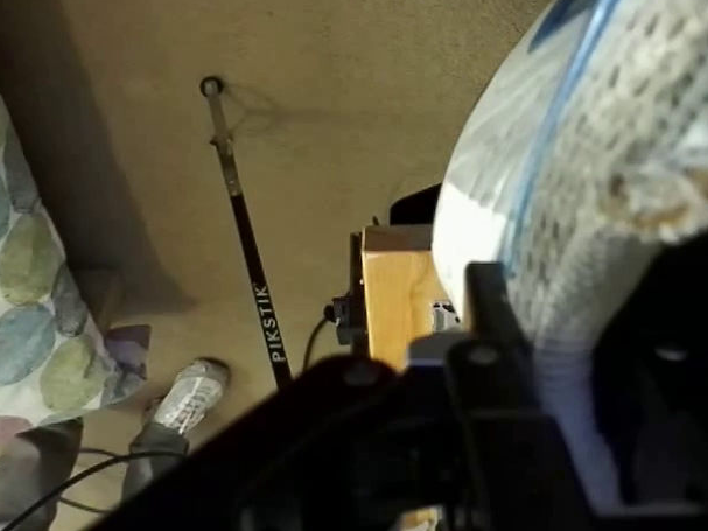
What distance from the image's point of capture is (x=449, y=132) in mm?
1401

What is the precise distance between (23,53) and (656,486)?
137.9 cm

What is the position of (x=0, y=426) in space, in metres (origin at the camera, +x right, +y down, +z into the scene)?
(-0.567, 0.257, 1.408)

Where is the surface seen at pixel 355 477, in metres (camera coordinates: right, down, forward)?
(0.000, 0.029, 0.120)

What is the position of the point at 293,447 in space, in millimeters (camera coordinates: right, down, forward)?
(-7, 22, 107)

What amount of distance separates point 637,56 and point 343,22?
121.1 centimetres

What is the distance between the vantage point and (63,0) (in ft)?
4.15

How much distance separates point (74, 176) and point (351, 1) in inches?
23.47

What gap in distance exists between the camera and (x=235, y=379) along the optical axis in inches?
74.19

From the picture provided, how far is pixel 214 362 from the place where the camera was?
6.055 ft

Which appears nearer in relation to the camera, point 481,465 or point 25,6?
point 481,465

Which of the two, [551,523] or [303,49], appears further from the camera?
[303,49]

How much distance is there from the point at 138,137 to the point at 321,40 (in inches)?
14.45

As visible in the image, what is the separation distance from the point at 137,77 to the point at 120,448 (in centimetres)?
106.6

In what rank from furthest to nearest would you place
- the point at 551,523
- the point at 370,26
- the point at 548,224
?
1. the point at 370,26
2. the point at 548,224
3. the point at 551,523

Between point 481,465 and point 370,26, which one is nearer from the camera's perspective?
point 481,465

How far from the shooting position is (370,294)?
2.045ft

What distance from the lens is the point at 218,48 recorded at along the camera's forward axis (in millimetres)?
1309

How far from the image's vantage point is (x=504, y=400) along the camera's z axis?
0.364 feet

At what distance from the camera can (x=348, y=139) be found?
1417mm

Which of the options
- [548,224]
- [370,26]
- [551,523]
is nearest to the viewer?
[551,523]

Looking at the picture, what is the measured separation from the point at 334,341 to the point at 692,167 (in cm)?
167.0

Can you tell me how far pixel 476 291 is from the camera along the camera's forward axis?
14.3 cm
